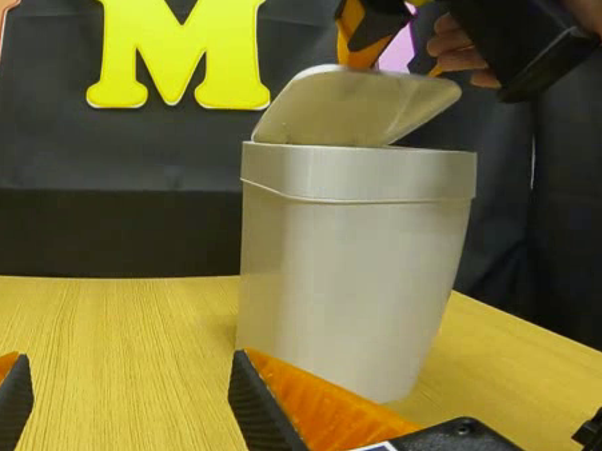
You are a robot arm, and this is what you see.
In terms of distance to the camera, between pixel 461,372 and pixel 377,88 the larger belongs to pixel 461,372.
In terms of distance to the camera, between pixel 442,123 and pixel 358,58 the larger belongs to pixel 442,123.
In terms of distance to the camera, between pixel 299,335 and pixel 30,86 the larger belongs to pixel 30,86.
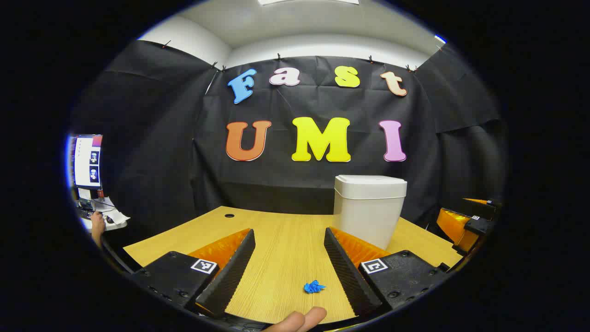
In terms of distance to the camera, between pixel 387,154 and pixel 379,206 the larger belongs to pixel 387,154.
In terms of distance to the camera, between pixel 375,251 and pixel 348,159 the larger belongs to pixel 348,159.
